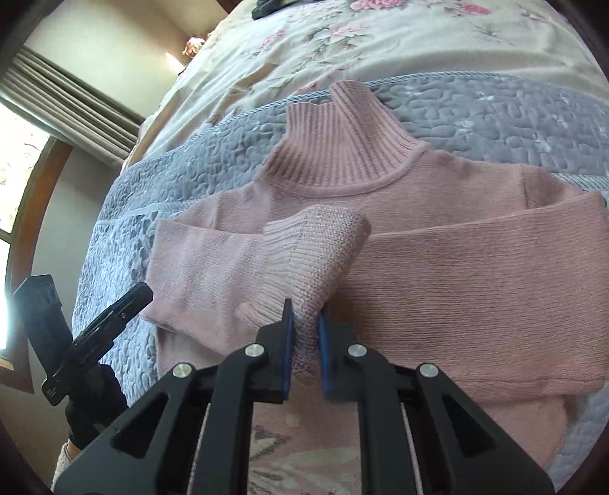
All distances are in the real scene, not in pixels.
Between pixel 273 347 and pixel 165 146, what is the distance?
55.6 centimetres

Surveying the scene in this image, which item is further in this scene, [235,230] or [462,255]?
[235,230]

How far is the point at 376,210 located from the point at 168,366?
30.0 cm

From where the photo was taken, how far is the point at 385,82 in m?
0.232

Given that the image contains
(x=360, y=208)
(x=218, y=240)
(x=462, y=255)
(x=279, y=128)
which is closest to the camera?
(x=462, y=255)

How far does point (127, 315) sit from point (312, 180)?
0.732ft

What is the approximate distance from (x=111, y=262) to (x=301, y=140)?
500 mm

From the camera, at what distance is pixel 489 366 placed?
0.104 m

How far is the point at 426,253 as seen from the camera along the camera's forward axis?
0.518 ft

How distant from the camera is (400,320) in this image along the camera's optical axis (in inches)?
5.96

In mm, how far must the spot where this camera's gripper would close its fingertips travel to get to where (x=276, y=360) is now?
57

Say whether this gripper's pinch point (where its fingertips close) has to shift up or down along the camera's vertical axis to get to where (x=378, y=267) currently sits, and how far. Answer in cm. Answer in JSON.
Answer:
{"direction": "up", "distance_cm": 2.3}

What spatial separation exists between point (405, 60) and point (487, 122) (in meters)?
0.141

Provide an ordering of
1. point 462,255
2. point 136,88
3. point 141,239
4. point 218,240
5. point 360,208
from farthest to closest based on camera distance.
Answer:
point 136,88 > point 141,239 > point 218,240 > point 360,208 > point 462,255

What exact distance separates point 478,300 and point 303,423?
0.163m

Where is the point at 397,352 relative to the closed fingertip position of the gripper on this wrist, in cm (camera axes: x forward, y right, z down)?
(1.4, 6.4, 3.5)

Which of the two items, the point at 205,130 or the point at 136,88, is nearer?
the point at 205,130

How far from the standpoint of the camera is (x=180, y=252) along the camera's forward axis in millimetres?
271

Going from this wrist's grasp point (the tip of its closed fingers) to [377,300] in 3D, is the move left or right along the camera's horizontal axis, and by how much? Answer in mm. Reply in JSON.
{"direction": "right", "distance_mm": 52}

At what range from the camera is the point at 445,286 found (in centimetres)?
14.3

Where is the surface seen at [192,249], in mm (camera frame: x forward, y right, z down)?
(266, -140, 0)

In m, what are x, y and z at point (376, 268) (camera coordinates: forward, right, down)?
(0.175, 0.055, 0.014)

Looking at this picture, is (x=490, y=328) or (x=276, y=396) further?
(x=490, y=328)

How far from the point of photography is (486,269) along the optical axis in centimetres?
12.8

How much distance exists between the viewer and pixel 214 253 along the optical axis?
24.9 cm

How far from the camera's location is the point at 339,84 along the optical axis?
0.227m

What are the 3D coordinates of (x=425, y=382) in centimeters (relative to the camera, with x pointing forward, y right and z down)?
(5.8, 3.8, 4.2)
